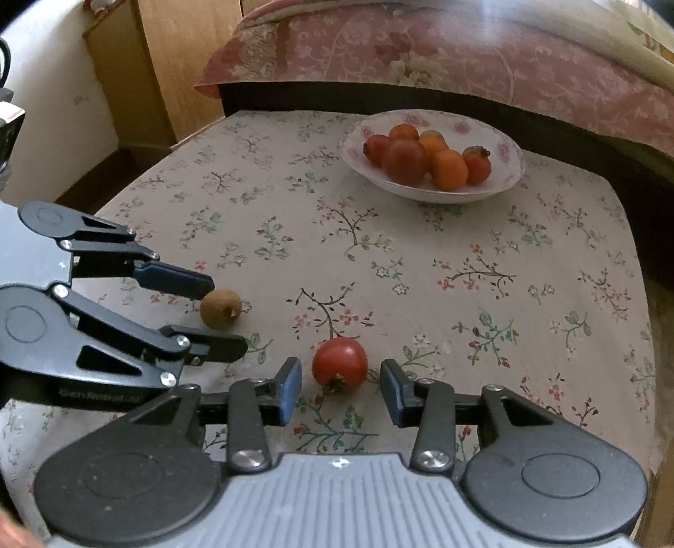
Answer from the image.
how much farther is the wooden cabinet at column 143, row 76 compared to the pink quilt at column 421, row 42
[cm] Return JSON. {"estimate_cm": 29.8}
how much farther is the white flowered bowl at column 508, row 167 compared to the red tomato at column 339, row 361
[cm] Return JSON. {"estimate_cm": 11.9}
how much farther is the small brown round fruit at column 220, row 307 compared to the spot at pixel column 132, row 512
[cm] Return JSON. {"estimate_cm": 14.7}
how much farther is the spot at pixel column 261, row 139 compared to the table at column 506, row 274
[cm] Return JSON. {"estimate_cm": 17.0}
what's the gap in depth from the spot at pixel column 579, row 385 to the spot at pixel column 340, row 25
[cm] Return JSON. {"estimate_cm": 16.8}
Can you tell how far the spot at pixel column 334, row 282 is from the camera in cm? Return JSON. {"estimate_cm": 21.4}
